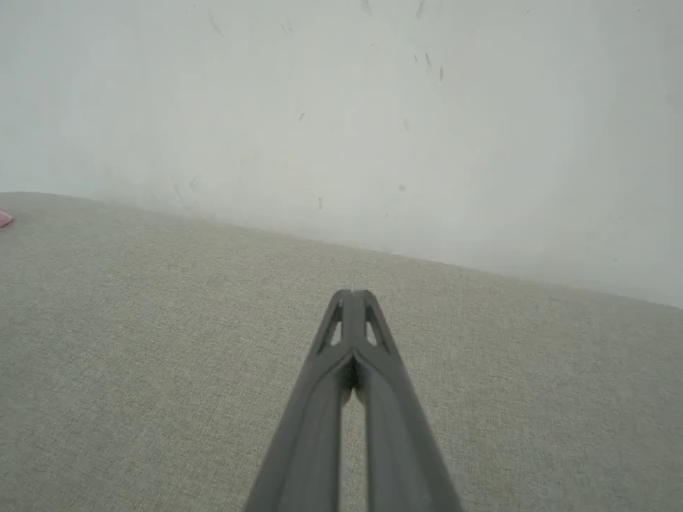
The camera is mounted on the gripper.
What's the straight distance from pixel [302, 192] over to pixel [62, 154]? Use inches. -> Straight line: 18.6 in.
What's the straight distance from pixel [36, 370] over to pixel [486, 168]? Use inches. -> Straight line: 19.5 in.
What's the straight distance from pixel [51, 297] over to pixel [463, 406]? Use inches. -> Straight line: 14.0 in.
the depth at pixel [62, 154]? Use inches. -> The camera is 25.7 in from pixel [62, 154].
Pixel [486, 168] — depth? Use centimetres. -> About 45.4 cm.
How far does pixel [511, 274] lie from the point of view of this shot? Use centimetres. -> Roughly 52.7 cm.
